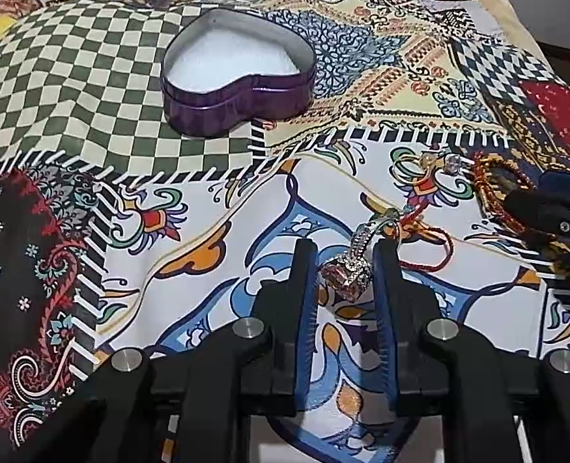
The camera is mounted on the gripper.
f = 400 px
Question: Which sits closer to the camera, the silver pendant charm @ <346, 278> or the purple heart-shaped tin @ <237, 79>, in this frame? Reply in plain English.
Answer: The silver pendant charm @ <346, 278> and the purple heart-shaped tin @ <237, 79> differ in depth, and the closer of them is the silver pendant charm.

Question: Tell me the distance between the camera and pixel <118, 101>. Answer in m. Reply in plain English.
Answer: The estimated depth of pixel <118, 101> from the camera is 0.240 m.

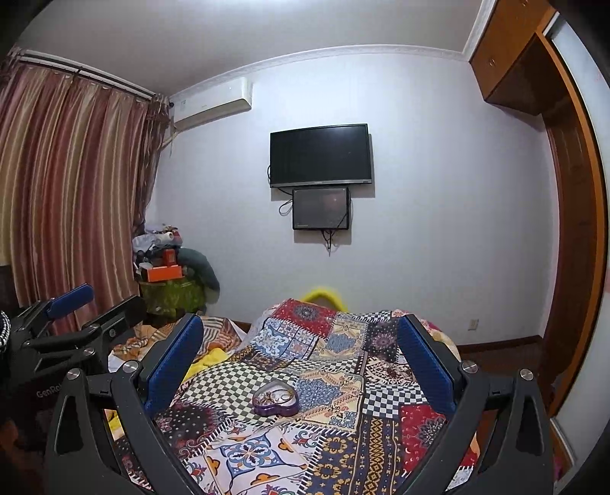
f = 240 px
Question: Which sits closer to the camera, pixel <449, 214> or the patchwork cover @ <305, 449>, in this frame? Reply in plain English.
Answer: Pixel <449, 214> and the patchwork cover @ <305, 449> differ in depth, and the closer of them is the patchwork cover @ <305, 449>.

Question: Tell me the distance between the camera and pixel <447, 270>. Answer in m. Reply in plain English.
Answer: The estimated depth of pixel <447, 270> from the camera is 1.426 m.

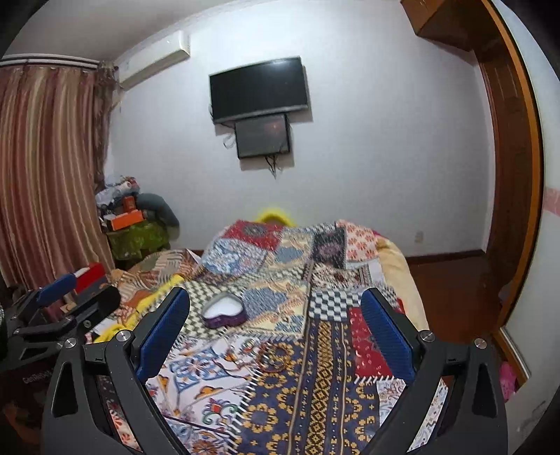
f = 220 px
Question: Which sits closer to the camera, pixel <269, 294> or pixel <244, 181>, in this frame? Reply in plain English.
Answer: Pixel <269, 294> and pixel <244, 181> differ in depth, and the closer of them is pixel <269, 294>.

Question: Tell me the distance between the camera and the box @ <225, 310>. Answer in m. Reply in plain English.
Answer: The estimated depth of the box @ <225, 310> from the camera is 0.455 m.

